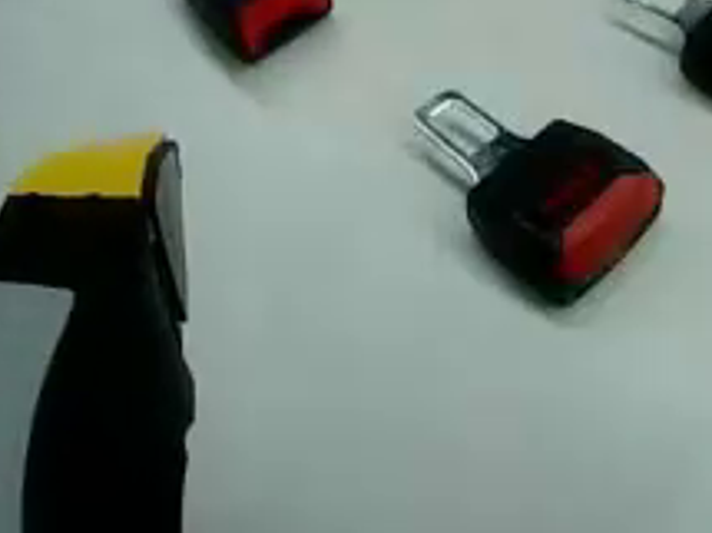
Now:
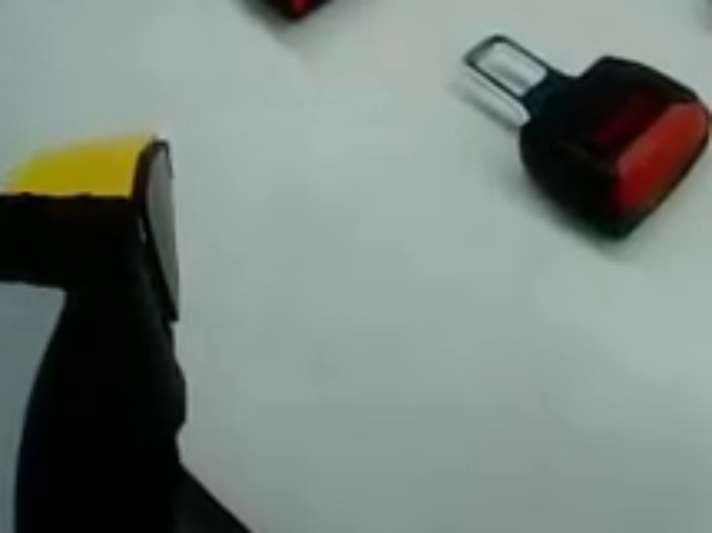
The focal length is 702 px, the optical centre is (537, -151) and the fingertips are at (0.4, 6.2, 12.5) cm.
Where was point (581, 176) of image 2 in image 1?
[527, 244]
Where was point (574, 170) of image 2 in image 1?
[521, 238]
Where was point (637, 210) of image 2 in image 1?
[584, 278]
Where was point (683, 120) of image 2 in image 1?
[633, 191]
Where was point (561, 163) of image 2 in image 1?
[509, 229]
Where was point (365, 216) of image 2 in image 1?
[312, 274]
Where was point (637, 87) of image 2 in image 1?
[587, 155]
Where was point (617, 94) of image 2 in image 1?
[567, 161]
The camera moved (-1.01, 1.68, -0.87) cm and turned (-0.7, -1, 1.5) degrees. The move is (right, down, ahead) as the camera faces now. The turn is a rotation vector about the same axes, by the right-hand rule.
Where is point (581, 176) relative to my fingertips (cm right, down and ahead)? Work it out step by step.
Match in image 1: (527, 244)
Lens distortion: too large to triangulate
Depth by eye ≈ 19.5 cm
Right of the camera ≈ 1.3 cm
Down from the camera ≈ 9.9 cm
From the fingertips = (right, down, depth) − fingertips = (1.3, 9.9, 19.5) − (0.4, 6.2, 12.5) = (0.9, 3.7, 7.0) cm
Between the fingers? no
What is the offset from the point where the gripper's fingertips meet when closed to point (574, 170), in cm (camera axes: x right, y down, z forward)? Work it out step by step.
Match in image 1: (521, 238)
Lens distortion: too large to triangulate
Depth by eye ≈ 19.6 cm
Right of the camera ≈ 1.1 cm
Down from the camera ≈ 9.7 cm
From the fingertips = (right, down, depth) − fingertips = (1.1, 9.7, 19.6) − (0.4, 6.2, 12.5) = (0.7, 3.5, 7.1) cm
Between the fingers? no
